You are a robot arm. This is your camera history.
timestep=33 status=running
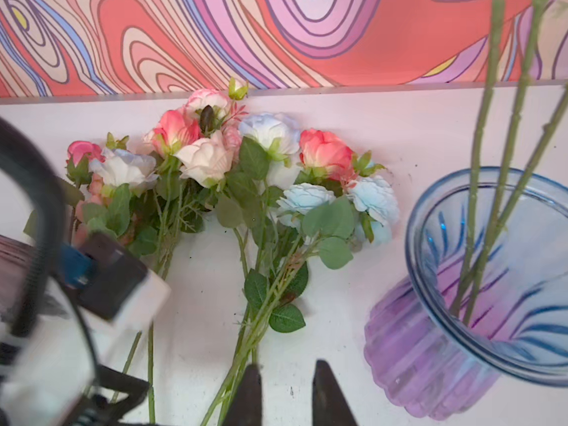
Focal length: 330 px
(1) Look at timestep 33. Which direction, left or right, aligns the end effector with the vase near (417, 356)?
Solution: Right.
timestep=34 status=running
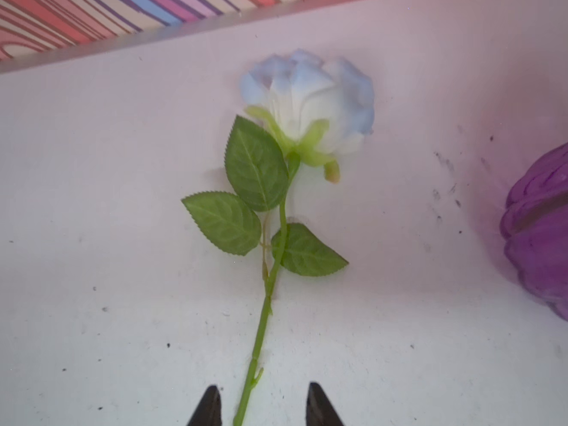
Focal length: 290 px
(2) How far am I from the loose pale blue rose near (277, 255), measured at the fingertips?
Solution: 0.105 meters.
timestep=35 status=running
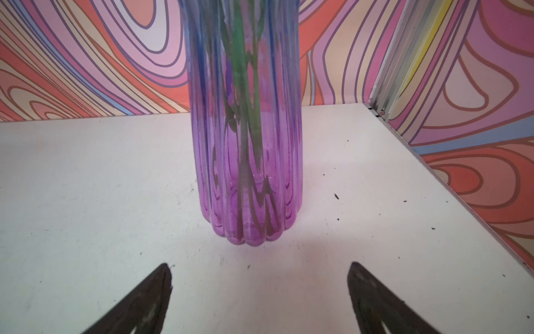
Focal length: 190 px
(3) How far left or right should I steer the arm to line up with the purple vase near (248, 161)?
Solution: 0.004 meters left.
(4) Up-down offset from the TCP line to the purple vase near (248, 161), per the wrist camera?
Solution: 0.031 meters up.
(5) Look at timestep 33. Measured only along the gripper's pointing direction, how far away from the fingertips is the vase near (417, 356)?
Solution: 0.099 meters.
